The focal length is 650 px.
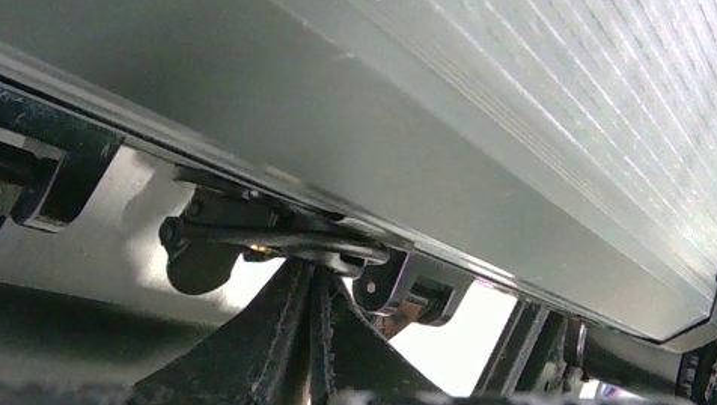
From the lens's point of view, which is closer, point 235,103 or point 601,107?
point 235,103

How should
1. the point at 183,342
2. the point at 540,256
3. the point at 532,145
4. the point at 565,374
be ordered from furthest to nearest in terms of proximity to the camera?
1. the point at 565,374
2. the point at 183,342
3. the point at 540,256
4. the point at 532,145

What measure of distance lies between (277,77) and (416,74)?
0.017m

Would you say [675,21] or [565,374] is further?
[565,374]

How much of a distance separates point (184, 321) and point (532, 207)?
98mm

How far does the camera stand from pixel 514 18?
8.1 cm

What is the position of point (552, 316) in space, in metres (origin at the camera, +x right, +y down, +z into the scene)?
(0.105, 0.062, 0.358)

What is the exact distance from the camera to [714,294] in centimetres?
19.0

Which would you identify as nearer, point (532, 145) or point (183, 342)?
point (532, 145)

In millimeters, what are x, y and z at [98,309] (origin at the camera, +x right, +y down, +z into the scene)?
(-56, 23, 137)

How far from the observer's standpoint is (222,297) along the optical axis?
0.572ft

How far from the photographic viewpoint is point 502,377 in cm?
32.9

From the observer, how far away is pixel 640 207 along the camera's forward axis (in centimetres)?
13.0

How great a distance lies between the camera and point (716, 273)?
0.189 m

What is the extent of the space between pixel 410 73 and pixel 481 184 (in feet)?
0.082

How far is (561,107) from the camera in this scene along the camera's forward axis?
9.6 cm

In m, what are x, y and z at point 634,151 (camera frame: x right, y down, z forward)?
(0.051, -0.009, 0.121)

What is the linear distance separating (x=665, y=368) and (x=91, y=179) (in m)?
0.315

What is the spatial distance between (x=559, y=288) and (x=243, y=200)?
2.51 inches

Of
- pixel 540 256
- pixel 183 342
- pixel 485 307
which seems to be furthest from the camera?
pixel 485 307

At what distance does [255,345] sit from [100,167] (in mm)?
38

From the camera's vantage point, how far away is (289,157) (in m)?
0.069

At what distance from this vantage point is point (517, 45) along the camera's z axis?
83 mm
